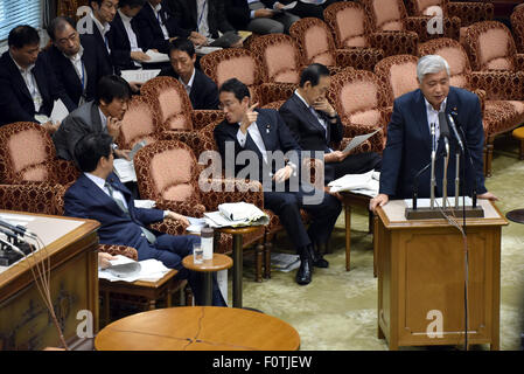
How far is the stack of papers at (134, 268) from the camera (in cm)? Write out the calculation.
Edges: (99, 267), (170, 270)
Actual size parallel to the image plane ≈ 33.4 cm
Size in pixels = √((170 − 99)² + (270 − 267)²) = 71 px
Focal length ≈ 1930 px
Depth = focal length × actual size ÷ size in pixels = 1930 × 33.4 ÷ 71 = 907.9 cm
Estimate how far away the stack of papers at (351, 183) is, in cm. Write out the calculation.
Edges: (328, 184), (378, 190)
Actual size parallel to the image plane ≈ 30.7 cm
Size in pixels = √((378 − 328)² + (190 − 184)²) = 50 px
Depth = focal length × actual size ÷ size in pixels = 1930 × 30.7 ÷ 50 = 1185.0 cm
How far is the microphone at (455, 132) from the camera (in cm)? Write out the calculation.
Edges: (448, 113), (464, 151)
Actual size parallel to the image plane ≈ 16.4 cm
Size in pixels = √((464 − 448)² + (151 − 113)²) = 41 px
Depth = focal length × actual size ÷ size in pixels = 1930 × 16.4 ÷ 41 = 772.0 cm
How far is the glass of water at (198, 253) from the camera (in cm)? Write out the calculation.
Edges: (197, 243), (198, 264)
Actual size parallel to the image plane ≈ 9.4 cm
Size in pixels = √((198 − 197)² + (264 − 243)²) = 21 px
Depth = focal length × actual size ÷ size in pixels = 1930 × 9.4 ÷ 21 = 863.9 cm
